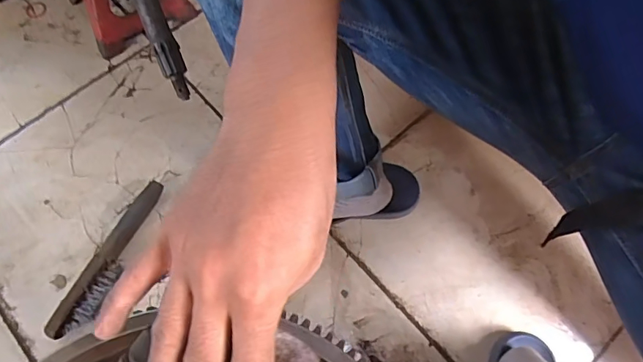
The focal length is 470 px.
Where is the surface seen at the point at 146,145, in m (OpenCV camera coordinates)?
(-0.270, -0.055, 0.719)

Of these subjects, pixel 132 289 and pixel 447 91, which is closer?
pixel 132 289

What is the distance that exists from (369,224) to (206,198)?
48.8 centimetres

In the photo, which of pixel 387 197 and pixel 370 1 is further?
pixel 387 197

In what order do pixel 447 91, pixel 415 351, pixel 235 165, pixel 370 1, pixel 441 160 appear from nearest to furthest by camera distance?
pixel 235 165
pixel 370 1
pixel 447 91
pixel 415 351
pixel 441 160

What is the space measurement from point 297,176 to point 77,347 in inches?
7.69

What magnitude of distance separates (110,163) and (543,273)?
653 mm

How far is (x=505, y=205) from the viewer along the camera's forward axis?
695mm

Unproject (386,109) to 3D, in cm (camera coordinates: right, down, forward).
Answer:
(10.3, -11.3, 73.8)

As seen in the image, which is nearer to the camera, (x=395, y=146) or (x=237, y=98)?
(x=237, y=98)

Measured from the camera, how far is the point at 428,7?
0.361 metres

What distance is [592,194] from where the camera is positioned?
0.389m

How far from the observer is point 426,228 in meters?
0.687

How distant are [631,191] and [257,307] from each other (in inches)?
12.94

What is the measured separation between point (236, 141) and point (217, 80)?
1.964ft

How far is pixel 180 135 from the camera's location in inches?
28.69

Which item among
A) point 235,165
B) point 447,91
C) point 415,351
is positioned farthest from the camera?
point 415,351

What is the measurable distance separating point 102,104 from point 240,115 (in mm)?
632

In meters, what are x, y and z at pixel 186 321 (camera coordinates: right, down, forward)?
(-0.062, 0.064, 0.213)

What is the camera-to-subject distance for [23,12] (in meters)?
0.793

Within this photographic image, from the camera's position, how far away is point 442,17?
0.368 m

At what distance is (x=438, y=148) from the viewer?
73.1 cm

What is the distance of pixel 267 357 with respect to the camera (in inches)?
8.08
